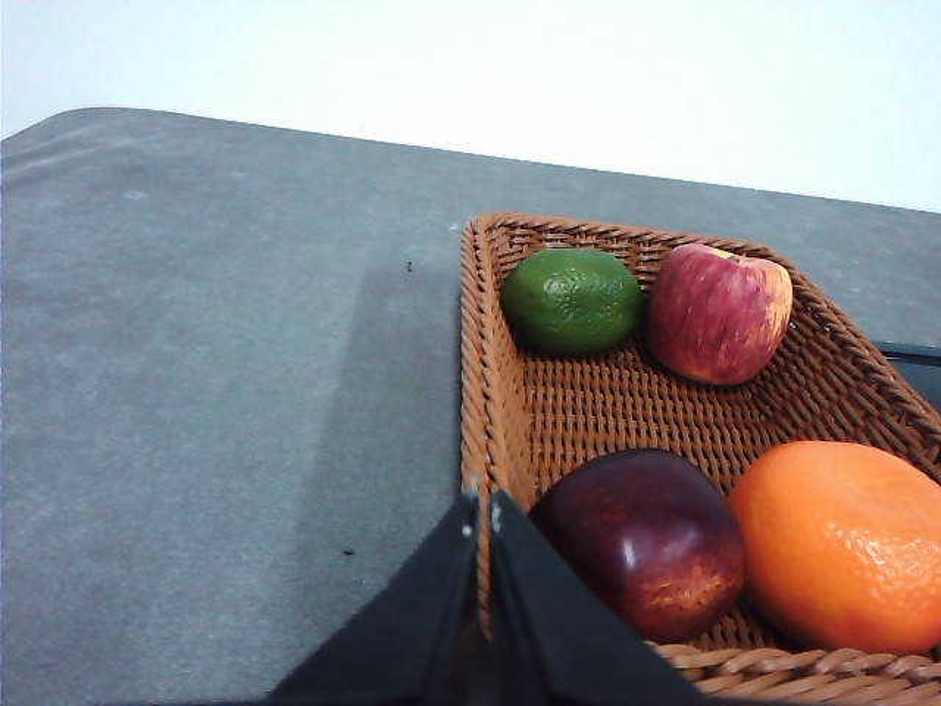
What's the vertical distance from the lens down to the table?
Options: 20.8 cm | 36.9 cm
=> 20.8 cm
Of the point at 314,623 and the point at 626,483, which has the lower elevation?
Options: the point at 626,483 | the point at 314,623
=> the point at 314,623
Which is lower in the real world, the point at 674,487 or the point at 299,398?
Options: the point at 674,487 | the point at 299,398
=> the point at 299,398
